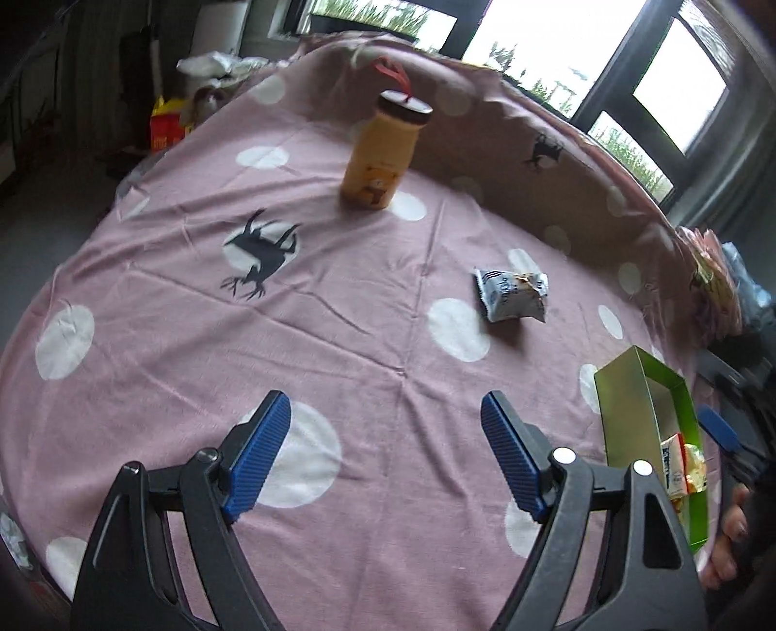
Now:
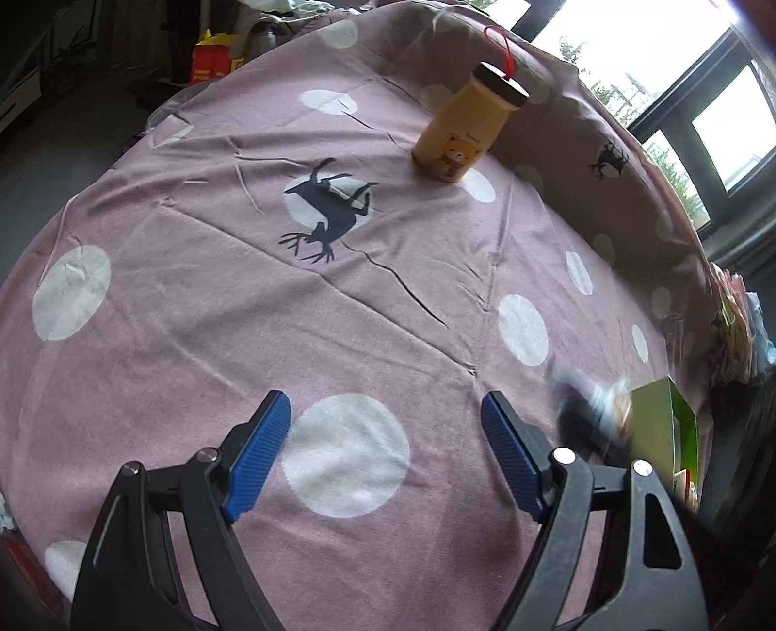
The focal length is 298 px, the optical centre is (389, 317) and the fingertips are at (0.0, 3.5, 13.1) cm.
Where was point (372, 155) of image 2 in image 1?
[300, 199]
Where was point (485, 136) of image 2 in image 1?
[398, 159]
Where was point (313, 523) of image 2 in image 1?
[258, 512]
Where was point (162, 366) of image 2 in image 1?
[136, 390]
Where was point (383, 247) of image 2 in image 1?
[308, 277]
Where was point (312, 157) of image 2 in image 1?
[246, 211]
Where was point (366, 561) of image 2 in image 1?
[310, 549]
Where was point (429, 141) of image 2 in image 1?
[351, 176]
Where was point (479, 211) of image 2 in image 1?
[407, 230]
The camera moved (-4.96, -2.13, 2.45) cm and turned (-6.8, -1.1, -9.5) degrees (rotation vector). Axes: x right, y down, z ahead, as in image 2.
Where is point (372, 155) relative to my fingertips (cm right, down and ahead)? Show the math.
Match in image 1: (300, 199)
Lens distortion: too large to triangulate
Depth ≈ 25.4 cm
Right of the camera ≈ -1.6 cm
Down from the camera ≈ -15.4 cm
Offset = (right, down, depth) − fingertips = (-1.6, -15.4, 25.4) − (0.0, 3.5, 13.1) = (-1.6, -18.9, 12.3) cm
Between the fingers? no
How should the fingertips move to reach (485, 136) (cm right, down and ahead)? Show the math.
Match in image 1: (398, 159)
Lens distortion: too large to triangulate
Depth ≈ 24.7 cm
Right of the camera ≈ 9.6 cm
Down from the camera ≈ -18.1 cm
Offset = (right, down, depth) − fingertips = (9.6, -18.1, 24.7) − (0.0, 3.5, 13.1) = (9.6, -21.6, 11.6) cm
Between the fingers? no
